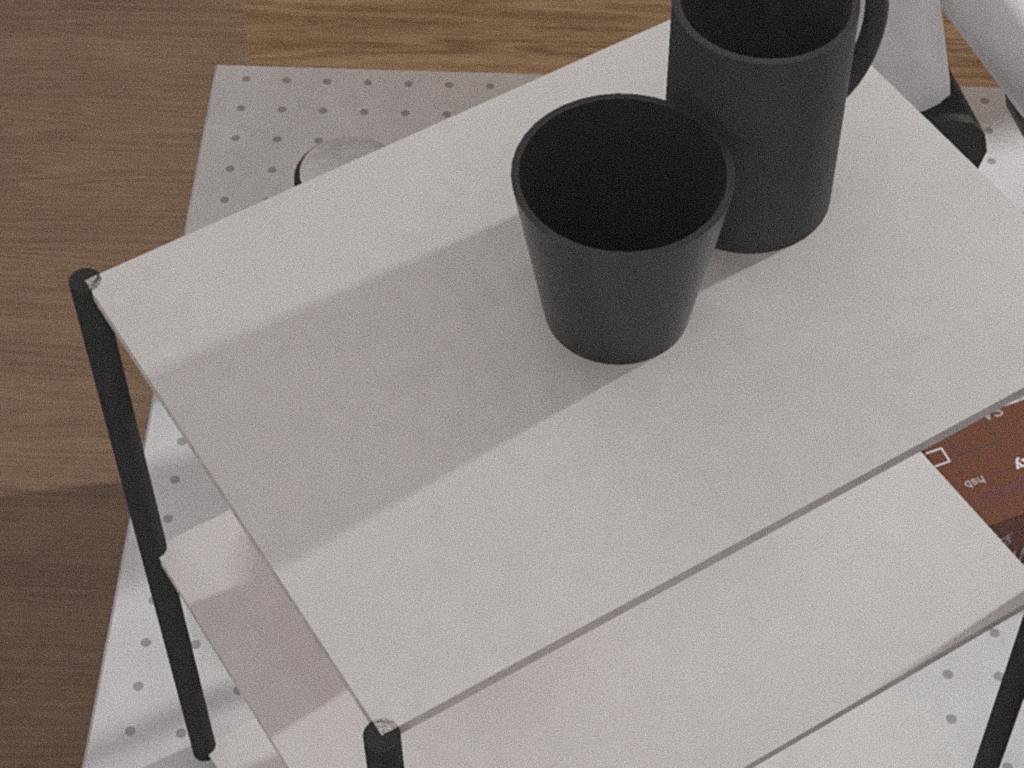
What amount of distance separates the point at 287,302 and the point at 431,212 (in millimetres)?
76

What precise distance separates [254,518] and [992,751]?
501 mm

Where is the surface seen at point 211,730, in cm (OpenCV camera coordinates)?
(-16.6, 19.1, 120.5)

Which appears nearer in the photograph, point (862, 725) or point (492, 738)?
point (492, 738)

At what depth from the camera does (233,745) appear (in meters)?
1.221

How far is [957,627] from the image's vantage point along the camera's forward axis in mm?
1029

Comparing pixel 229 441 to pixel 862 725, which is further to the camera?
pixel 862 725

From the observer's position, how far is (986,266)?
90.2cm

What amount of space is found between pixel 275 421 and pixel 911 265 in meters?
0.270

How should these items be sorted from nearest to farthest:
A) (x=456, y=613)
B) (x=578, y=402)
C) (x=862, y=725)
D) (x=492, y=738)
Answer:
(x=456, y=613) → (x=578, y=402) → (x=492, y=738) → (x=862, y=725)

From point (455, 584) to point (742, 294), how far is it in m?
0.181

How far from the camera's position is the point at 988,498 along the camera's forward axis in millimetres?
1245

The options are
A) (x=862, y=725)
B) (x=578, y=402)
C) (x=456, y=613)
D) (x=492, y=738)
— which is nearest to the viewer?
(x=456, y=613)

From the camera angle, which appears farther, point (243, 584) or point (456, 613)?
point (243, 584)

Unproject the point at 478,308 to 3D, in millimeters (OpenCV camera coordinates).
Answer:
(-14, -31, 891)

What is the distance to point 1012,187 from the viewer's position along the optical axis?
1.480 metres

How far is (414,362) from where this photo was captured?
874 millimetres

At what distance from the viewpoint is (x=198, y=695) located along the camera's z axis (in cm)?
116.8

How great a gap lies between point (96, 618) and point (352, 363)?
1327 mm

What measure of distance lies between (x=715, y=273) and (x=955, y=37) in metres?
0.881

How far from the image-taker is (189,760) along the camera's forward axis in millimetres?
1222

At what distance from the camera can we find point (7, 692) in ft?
6.840

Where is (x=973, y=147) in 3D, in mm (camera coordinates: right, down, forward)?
(277, -142, 1309)
